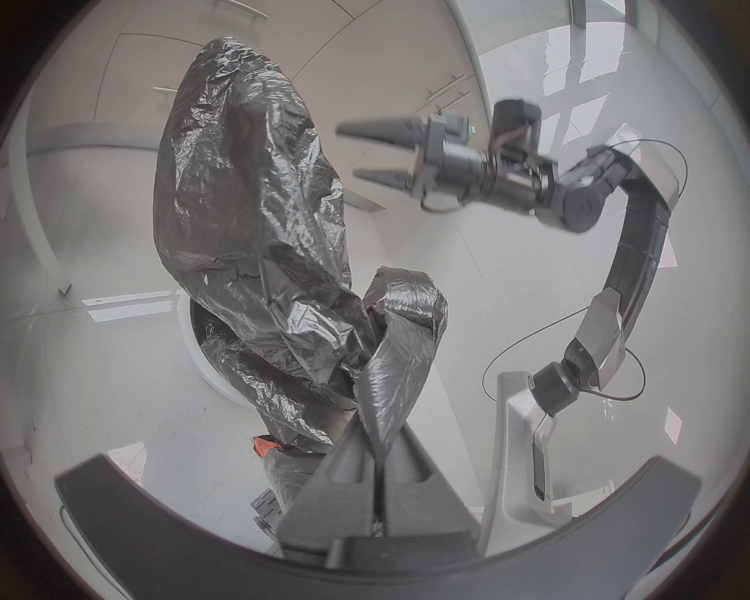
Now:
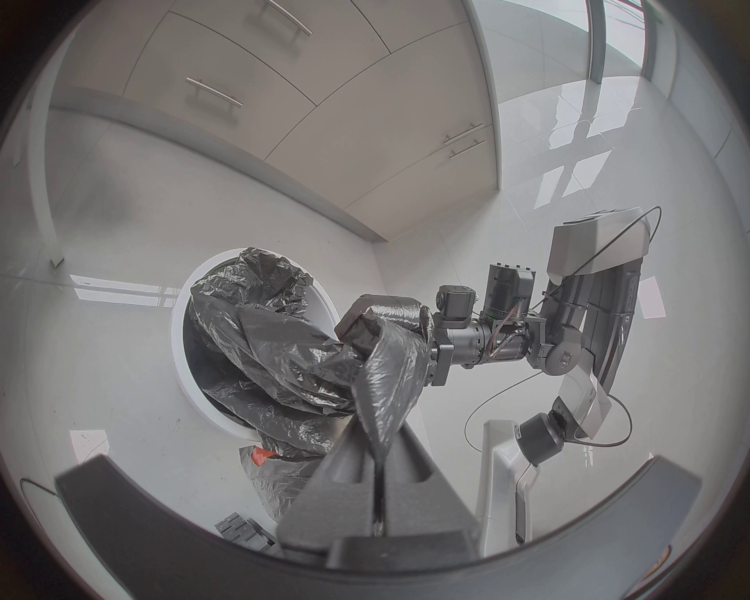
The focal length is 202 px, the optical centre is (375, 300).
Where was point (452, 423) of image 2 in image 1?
[471, 382]
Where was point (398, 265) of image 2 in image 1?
[400, 231]
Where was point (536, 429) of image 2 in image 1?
[550, 379]
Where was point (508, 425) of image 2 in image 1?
[521, 376]
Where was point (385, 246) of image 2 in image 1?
[384, 213]
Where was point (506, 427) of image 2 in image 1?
[519, 378]
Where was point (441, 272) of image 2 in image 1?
[444, 236]
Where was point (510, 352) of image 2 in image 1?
moved
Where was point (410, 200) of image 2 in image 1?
[402, 163]
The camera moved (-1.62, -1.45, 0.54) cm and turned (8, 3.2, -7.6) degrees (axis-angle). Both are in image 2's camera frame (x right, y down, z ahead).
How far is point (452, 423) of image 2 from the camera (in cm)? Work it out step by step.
In image 1: (471, 382)
Lens distortion: too large to triangulate
Depth by eye ≈ 87.9 cm
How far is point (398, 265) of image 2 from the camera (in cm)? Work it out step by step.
In image 1: (400, 231)
Lens distortion: small
With the camera's turn undone = (400, 231) rotated by (-8, -3.2, 7.6) degrees = (395, 264)
Parallax in x = 395 - 398 = -3 px, too small to triangulate
Depth by eye ≈ 110.5 cm
